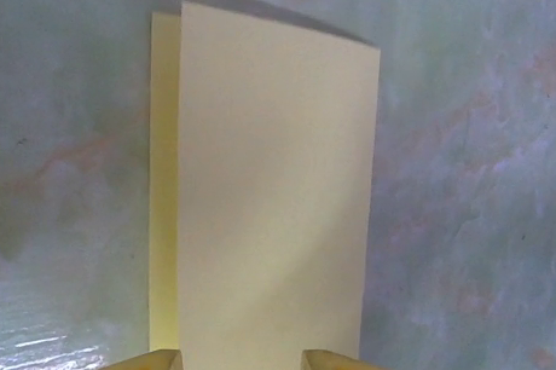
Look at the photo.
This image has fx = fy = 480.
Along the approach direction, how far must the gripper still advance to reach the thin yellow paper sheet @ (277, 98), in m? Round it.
Roughly 0.09 m.
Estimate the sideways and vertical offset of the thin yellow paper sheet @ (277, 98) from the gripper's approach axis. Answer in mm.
11 mm right, 24 mm up.
